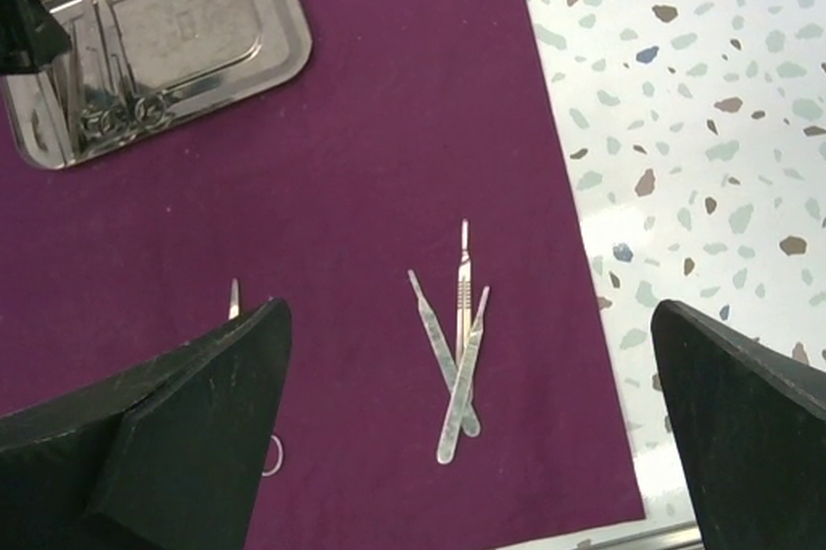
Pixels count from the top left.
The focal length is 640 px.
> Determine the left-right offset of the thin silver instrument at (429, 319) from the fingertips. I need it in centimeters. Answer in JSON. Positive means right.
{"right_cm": -3.3}
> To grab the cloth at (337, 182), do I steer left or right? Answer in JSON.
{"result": "left"}
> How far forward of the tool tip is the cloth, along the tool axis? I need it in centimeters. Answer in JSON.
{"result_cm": 25.7}
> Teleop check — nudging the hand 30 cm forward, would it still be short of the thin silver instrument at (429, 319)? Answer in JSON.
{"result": false}
